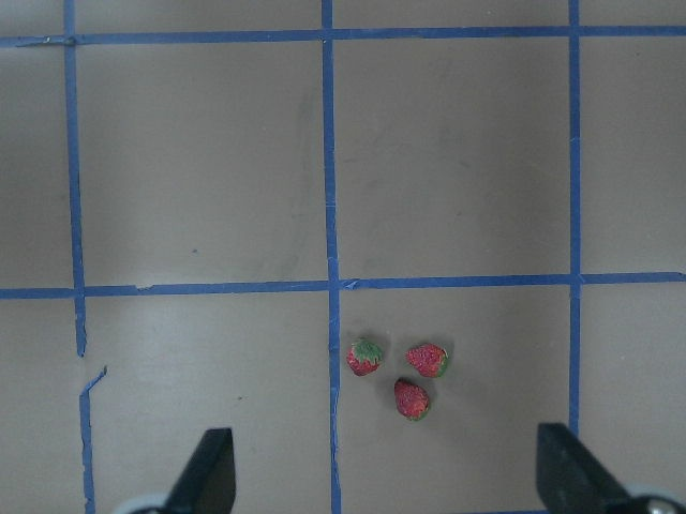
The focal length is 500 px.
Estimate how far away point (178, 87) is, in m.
0.467
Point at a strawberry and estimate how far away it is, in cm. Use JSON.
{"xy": [427, 358], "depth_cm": 46.3}
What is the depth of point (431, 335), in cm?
48.8
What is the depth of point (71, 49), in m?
0.463
